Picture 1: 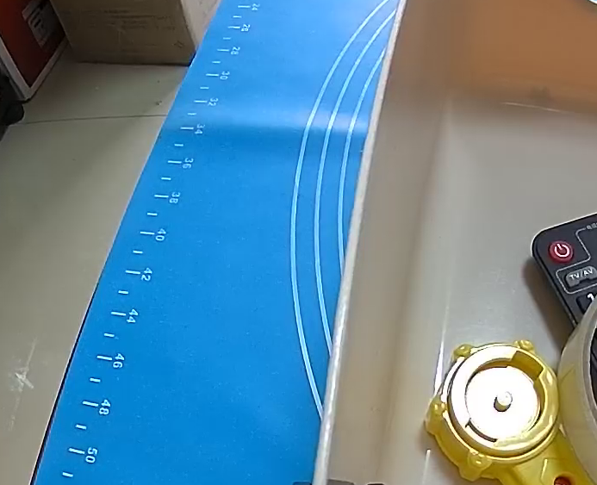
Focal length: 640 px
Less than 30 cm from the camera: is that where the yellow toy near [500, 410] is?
Yes.
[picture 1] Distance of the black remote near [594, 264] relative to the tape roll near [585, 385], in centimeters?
6.2 cm.
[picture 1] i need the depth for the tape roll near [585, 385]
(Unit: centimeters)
18.4 cm.
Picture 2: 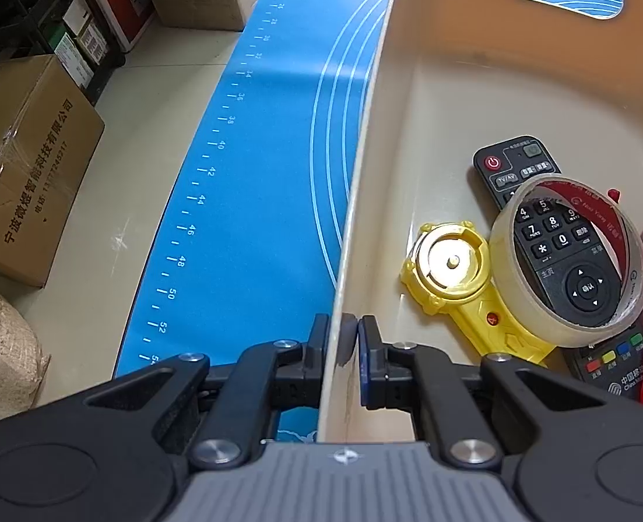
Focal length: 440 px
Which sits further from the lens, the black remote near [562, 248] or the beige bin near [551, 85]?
The beige bin.
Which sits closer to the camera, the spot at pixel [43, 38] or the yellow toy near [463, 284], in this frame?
The yellow toy near [463, 284].
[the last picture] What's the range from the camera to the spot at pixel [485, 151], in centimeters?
23.2 cm.
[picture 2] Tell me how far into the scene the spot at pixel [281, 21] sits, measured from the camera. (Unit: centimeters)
29.9 cm.
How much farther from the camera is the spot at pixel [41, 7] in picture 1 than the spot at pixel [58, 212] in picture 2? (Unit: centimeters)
24.4 cm.
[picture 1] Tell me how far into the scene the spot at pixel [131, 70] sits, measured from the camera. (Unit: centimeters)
103.5 cm.
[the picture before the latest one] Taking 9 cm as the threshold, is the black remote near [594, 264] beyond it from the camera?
Yes.
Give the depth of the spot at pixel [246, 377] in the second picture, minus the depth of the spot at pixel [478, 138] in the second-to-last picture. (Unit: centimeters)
-19.7 cm.
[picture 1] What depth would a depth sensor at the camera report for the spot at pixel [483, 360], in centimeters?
20.8 cm.
